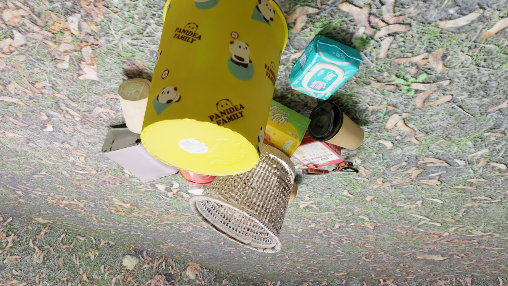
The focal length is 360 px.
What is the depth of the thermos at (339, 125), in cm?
84.7
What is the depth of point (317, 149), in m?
0.96
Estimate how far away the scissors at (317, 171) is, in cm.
105.2
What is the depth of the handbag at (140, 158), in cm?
107.9
